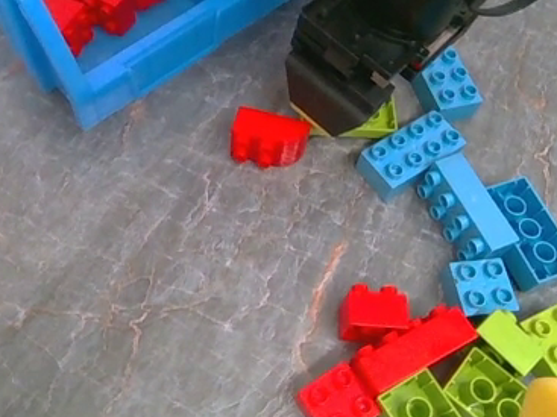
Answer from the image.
Input: What horizontal direction in the frame should the light blue brick at (398, 158) be shifted so that it lines up with the gripper?
Output: left
Input: Would shifting the red lego at (337, 405) to the right be the way to align it with the stationary gripper?
Output: nope
Input: To reach the red lego at (337, 405), which vertical direction in the picture must the light blue brick at (398, 158) travel?
Output: down
